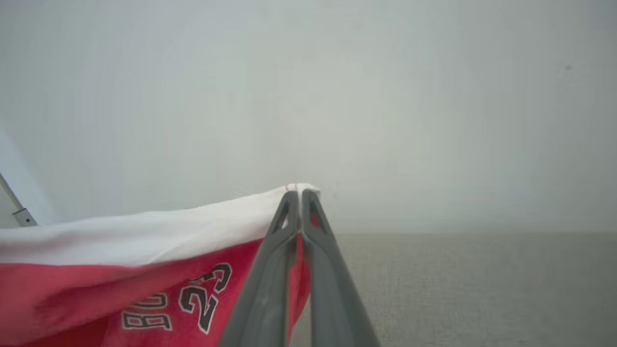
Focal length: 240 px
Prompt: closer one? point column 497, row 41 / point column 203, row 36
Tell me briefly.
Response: Point column 497, row 41 is closer to the camera.

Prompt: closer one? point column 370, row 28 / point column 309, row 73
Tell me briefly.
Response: Point column 370, row 28 is closer to the camera.

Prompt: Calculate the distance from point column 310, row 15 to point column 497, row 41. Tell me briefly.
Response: Estimated: 27.3 centimeters.

